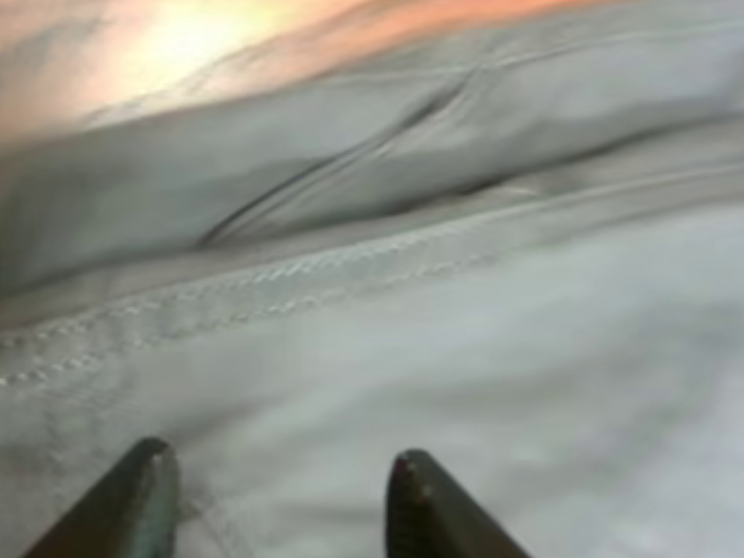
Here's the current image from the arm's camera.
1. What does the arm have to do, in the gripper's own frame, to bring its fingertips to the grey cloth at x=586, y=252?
83 millimetres to the right, 24 millimetres down, 106 millimetres forward
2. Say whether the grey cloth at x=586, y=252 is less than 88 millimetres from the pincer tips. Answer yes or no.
No
